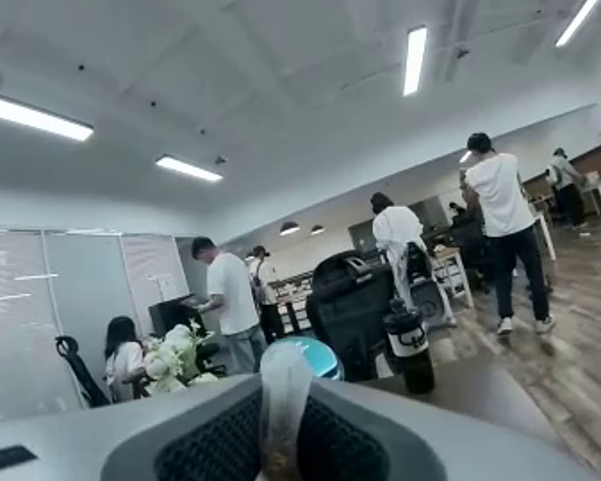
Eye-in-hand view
Question: Is the camera more than 4.7 ft away from the spot at (329,15)? True or false?
Answer: True

Question: Find the distance between the pale tea bag located at (277,430) and the camera.
Answer: 0.3 ft

Question: Which of the two, the spot at (259,56) or the spot at (325,120), is further from the camera?
Answer: The spot at (325,120)

Question: Find the distance between the spot at (359,275) and the camera.
Answer: 3.5 ft

